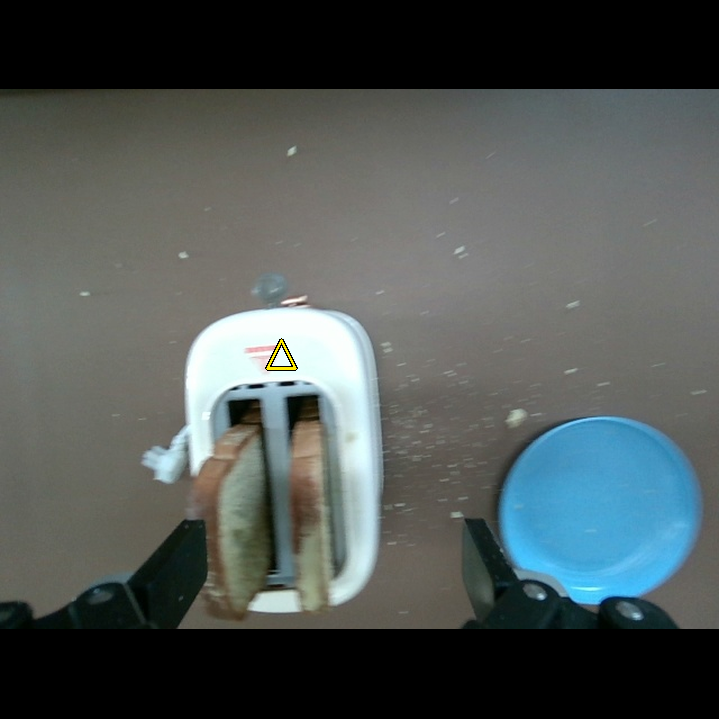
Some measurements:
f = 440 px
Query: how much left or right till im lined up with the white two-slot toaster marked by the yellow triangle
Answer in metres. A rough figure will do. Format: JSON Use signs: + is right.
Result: {"right_m": -0.05}
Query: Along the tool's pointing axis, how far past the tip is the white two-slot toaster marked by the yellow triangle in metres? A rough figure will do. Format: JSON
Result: {"estimate_m": 0.14}
